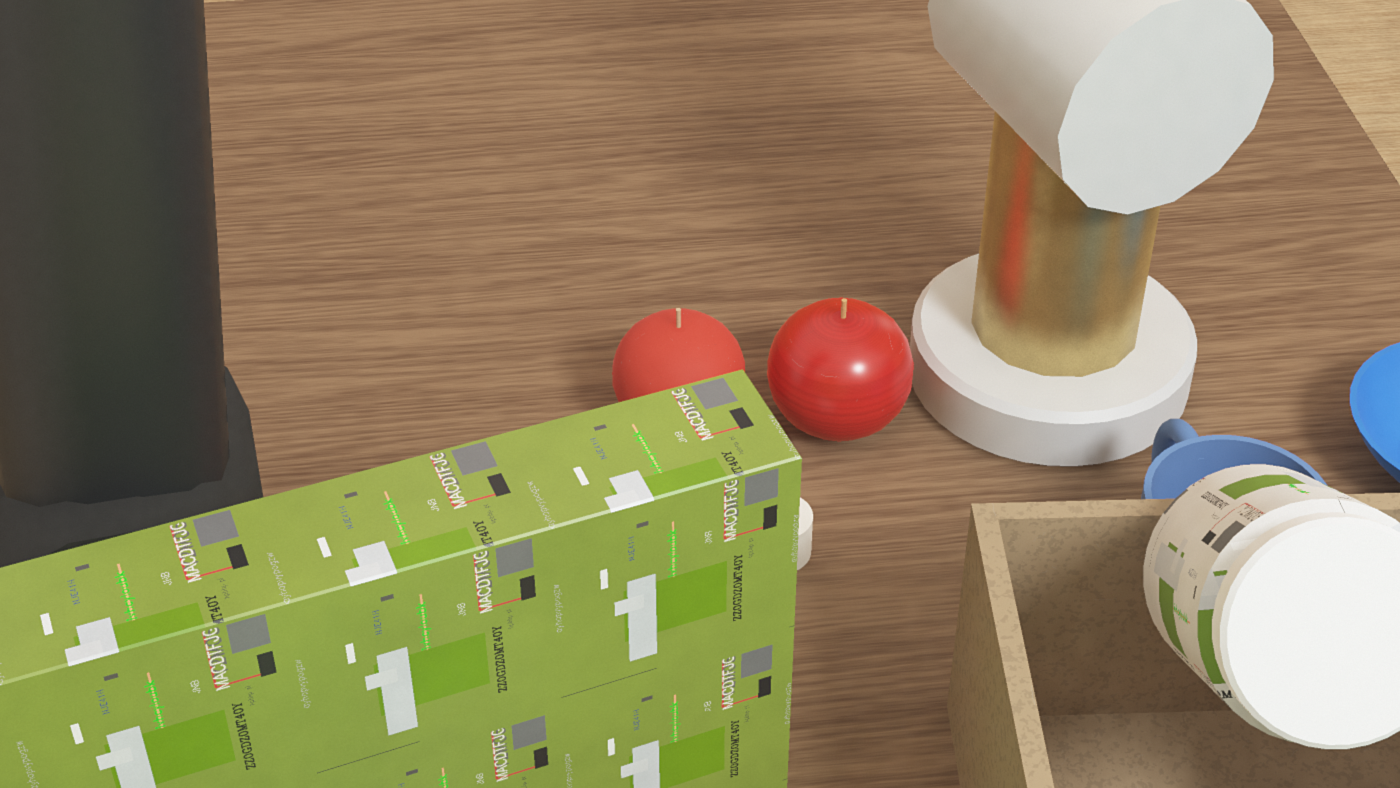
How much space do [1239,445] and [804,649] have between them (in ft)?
0.69

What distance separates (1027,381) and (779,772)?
0.27 metres

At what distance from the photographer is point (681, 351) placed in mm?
969

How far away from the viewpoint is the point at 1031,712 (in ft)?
2.36

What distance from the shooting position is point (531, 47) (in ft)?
4.21

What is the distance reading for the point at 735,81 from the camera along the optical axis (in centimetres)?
125.3

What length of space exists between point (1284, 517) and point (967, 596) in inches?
6.15

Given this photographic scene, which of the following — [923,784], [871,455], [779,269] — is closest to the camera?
[923,784]

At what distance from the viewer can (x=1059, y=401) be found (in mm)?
975

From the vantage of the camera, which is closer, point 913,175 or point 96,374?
point 96,374

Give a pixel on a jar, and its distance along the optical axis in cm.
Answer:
(1283,603), 68.0 cm

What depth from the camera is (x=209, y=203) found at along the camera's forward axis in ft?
2.28

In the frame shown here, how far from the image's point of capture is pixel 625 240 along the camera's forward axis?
1.13 metres

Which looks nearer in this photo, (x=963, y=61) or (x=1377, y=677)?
(x=1377, y=677)

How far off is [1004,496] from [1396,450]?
19.4 cm

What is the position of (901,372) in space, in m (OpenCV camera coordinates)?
(0.095, -0.010, 0.974)

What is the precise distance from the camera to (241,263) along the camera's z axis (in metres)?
1.11

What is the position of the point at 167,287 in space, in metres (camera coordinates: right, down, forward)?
(-0.177, -0.035, 0.685)
